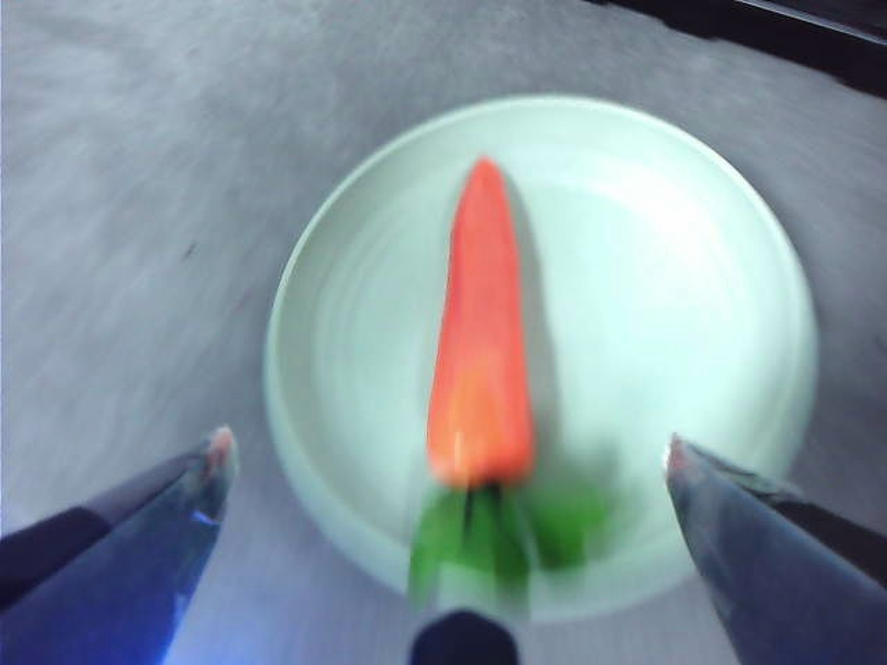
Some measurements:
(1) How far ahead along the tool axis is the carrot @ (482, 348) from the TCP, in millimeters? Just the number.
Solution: 87
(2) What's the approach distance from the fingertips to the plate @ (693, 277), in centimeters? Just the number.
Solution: 11.7
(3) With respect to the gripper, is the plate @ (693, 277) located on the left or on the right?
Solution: right
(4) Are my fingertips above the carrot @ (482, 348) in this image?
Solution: No
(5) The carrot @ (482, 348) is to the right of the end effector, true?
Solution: Yes
